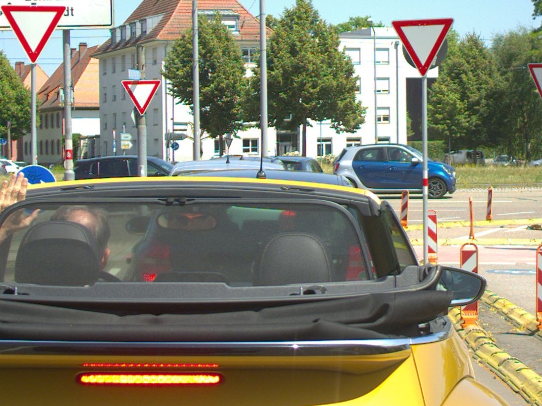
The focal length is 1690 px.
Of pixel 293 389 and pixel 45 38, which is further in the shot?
pixel 45 38

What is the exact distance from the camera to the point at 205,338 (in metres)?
3.71

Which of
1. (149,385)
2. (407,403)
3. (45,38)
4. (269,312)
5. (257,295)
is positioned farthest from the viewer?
(45,38)

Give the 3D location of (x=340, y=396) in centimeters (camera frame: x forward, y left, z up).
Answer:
(350, -14, -40)

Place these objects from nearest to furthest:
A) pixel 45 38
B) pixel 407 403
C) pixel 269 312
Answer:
1. pixel 407 403
2. pixel 269 312
3. pixel 45 38

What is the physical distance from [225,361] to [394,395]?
0.37 m

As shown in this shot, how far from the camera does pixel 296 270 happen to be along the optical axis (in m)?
4.64

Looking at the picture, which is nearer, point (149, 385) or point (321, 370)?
point (149, 385)

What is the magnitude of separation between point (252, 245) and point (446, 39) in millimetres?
17064

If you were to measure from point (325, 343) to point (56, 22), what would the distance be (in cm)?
1801

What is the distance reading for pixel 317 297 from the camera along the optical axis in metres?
4.64

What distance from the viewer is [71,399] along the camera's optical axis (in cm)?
349

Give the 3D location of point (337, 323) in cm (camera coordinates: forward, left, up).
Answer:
(374, -15, -27)

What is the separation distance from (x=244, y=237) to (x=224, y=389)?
1243mm

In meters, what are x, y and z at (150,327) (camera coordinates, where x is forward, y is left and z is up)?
(3.78, 0.27, -0.28)

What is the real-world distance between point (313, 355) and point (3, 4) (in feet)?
71.8

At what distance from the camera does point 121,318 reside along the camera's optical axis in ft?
12.4

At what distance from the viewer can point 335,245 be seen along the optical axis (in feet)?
15.2

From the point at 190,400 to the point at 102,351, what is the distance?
0.25 metres

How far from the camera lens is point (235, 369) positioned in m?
3.49

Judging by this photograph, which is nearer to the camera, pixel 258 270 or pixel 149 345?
pixel 149 345

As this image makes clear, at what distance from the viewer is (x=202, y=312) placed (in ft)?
12.7

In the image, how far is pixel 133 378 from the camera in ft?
11.5
